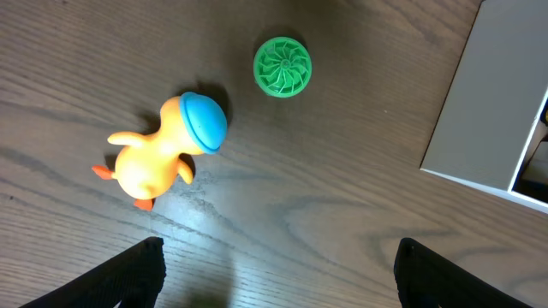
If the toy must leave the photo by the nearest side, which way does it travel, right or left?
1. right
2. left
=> 2
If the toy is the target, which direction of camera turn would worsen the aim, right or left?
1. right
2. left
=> 1
